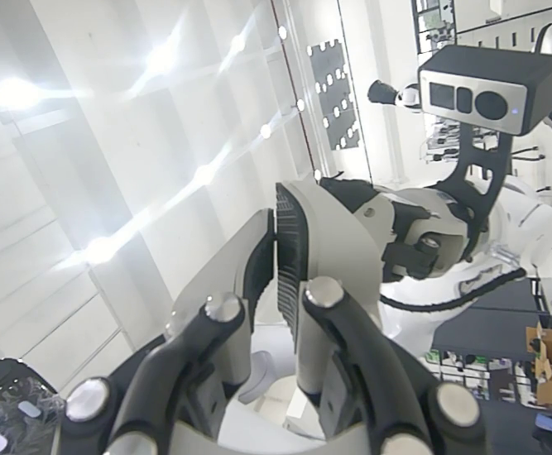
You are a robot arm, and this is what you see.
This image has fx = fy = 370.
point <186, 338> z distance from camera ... 0.09 meters
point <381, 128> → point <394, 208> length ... 7.38 meters
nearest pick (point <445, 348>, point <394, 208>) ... point <394, 208>
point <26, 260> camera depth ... 3.17 meters
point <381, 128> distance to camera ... 7.07 meters
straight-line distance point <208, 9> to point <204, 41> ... 0.53 meters
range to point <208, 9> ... 5.40 meters
